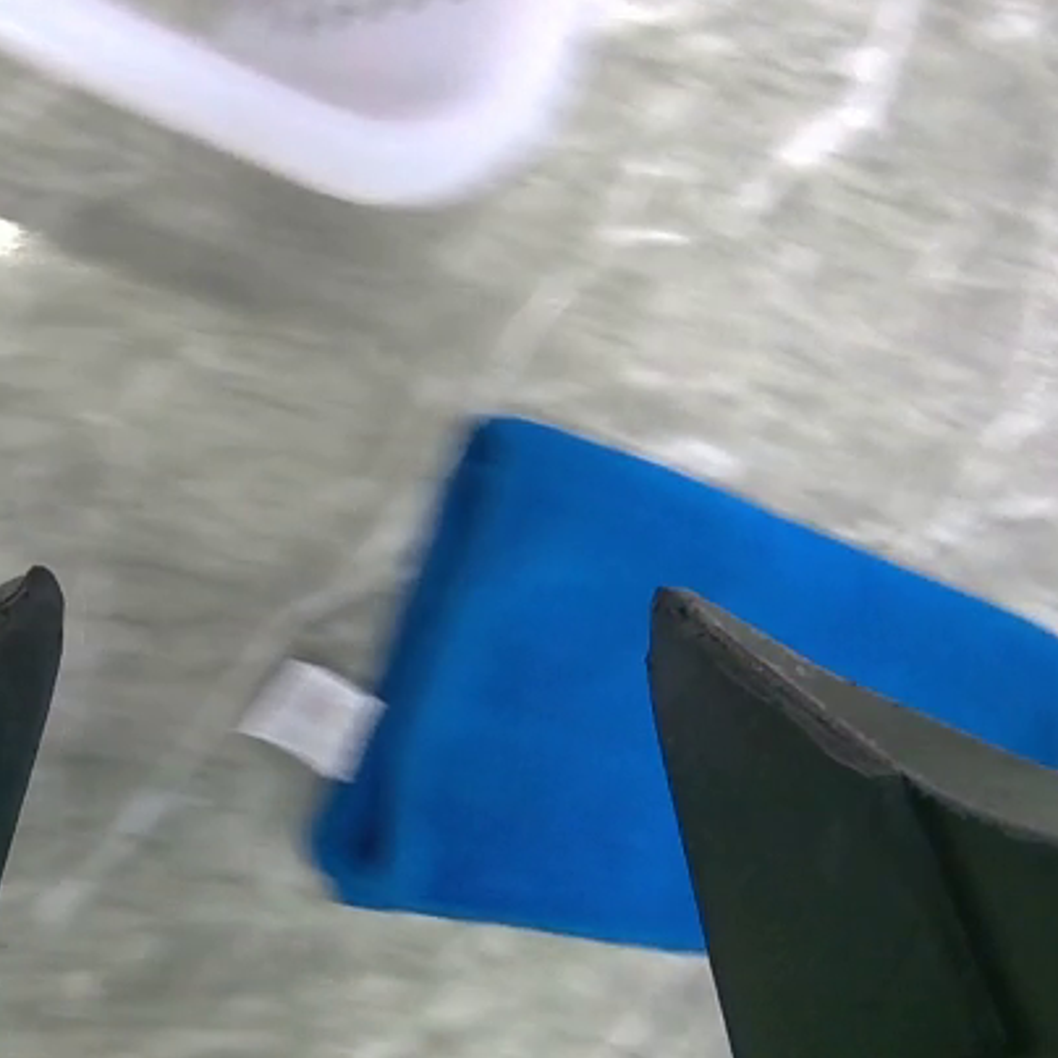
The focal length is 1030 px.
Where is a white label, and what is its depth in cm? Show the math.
Pixel: (310, 713)
Endpoints: (293, 756), (335, 675)
Size in the image = √((335 - 293)² + (756 - 675)²) = 91 px
Actual size ≈ 2.6 cm
Distance = focal length · actual size / size in the image = 1030 · 2.6 / 91 = 29.4 cm
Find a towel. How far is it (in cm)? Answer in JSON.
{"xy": [504, 802], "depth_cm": 32.2}
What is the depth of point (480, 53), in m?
0.179
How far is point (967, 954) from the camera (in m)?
0.066
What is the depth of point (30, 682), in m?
0.138
